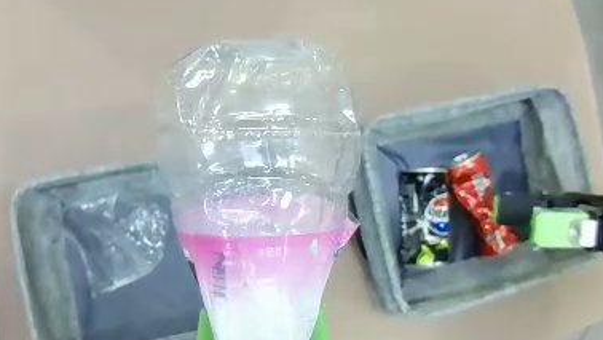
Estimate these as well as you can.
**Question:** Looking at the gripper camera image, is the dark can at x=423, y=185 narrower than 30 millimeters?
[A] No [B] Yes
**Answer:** A

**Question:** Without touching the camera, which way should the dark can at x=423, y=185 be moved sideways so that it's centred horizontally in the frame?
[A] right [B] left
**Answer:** B

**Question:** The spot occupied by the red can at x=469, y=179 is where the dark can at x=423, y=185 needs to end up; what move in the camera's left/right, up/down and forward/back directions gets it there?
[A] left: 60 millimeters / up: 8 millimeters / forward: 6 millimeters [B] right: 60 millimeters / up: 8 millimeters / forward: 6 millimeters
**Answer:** B

